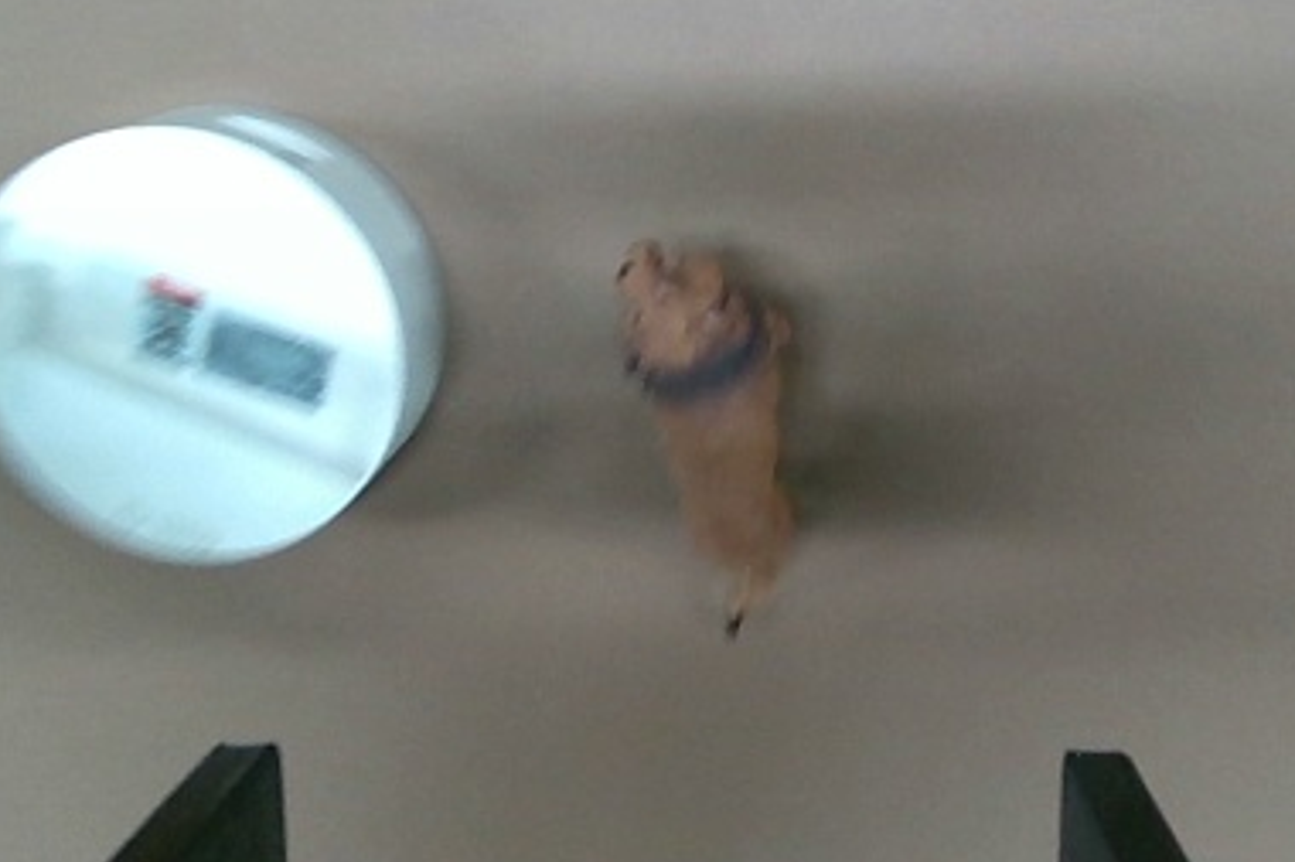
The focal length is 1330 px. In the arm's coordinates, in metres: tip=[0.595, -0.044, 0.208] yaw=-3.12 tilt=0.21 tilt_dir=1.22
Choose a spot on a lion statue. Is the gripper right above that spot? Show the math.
Lion statue: pixel (710, 420)
Where the gripper would land: (765, 364)
Gap right in the picture ~ -0.012 m
Gap up in the picture ~ -0.013 m
Picture right, in the arm's axes = (cos(yaw), sin(yaw)) = (cos(-3.12), sin(-3.12)) = (-1.000, -0.022)
Picture up, in the arm's axes = (-sin(yaw), cos(yaw)) = (0.022, -1.000)
Move = gap right * picture right + gap up * picture up = -0.012 * (-1.000, -0.022) + (-0.013) * (0.022, -1.000) = (0.012, 0.013) m
Target = tip + move = (0.595, -0.044) + (0.012, 0.013) = (0.607, -0.031) m
Length of the move = sqrt(0.012**2 + 0.013**2) = 0.018 m
Lined up (within 0.02 m)? 0.018 < 0.02, so yes
